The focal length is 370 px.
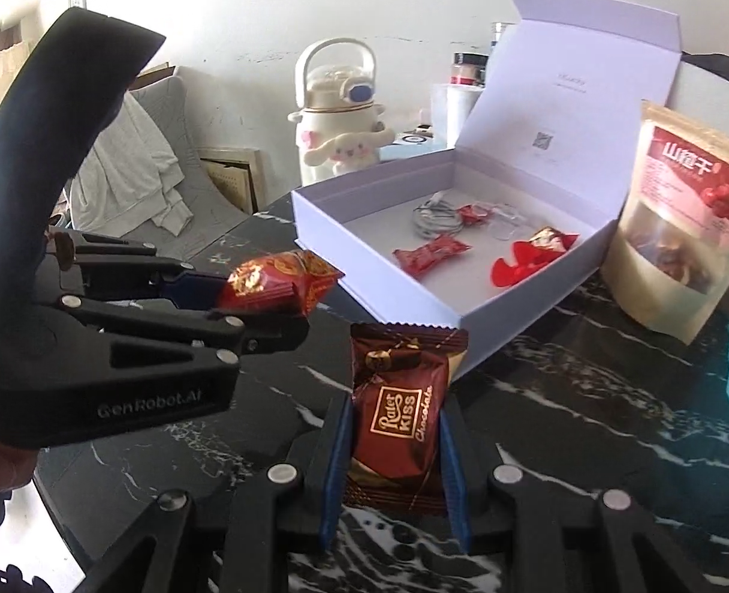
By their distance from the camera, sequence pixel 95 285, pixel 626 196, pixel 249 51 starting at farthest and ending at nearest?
1. pixel 249 51
2. pixel 626 196
3. pixel 95 285

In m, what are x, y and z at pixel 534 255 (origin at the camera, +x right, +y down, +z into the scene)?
(0.137, -0.034, 0.276)

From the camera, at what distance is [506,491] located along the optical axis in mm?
67

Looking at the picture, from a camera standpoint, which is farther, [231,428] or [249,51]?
[249,51]

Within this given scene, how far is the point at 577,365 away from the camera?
0.235 m

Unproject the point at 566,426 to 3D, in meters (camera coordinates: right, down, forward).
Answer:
(0.127, 0.082, 0.199)

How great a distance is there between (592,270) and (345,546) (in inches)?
12.25

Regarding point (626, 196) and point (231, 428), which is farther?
point (626, 196)

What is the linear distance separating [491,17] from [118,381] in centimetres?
69.1

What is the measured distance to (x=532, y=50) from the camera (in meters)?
0.348

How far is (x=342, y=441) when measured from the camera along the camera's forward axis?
0.095 m

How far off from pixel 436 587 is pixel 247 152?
1050mm

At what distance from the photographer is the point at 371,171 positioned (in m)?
0.378

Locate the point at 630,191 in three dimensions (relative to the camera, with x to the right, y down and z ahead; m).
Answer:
(0.237, -0.098, 0.259)

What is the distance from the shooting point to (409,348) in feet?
0.414

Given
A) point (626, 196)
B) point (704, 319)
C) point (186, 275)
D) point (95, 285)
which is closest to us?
point (95, 285)

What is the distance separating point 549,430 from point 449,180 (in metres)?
0.339

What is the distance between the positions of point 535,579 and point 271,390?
215 millimetres

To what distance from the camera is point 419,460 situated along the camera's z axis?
104 mm

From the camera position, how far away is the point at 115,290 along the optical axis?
13.8 centimetres

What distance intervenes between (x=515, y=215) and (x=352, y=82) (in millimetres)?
217

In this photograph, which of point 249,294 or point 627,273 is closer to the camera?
point 249,294

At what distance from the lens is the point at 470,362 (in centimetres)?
23.6
